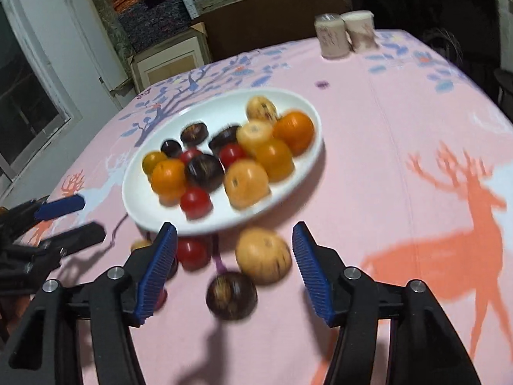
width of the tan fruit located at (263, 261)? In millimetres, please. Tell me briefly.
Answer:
Approximately 39 mm.
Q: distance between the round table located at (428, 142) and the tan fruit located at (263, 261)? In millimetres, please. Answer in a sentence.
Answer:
The distance is about 218 mm.
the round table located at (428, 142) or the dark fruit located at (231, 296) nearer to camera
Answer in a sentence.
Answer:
The nearer one is the dark fruit.
